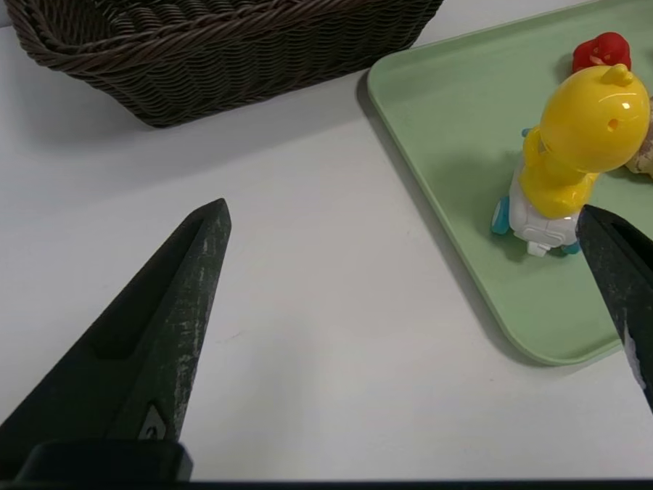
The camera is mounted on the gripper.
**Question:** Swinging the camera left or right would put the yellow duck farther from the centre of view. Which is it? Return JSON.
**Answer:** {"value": "left"}

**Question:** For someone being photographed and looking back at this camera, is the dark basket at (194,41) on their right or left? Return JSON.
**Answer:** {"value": "right"}

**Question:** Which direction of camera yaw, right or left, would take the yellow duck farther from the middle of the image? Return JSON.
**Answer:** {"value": "left"}

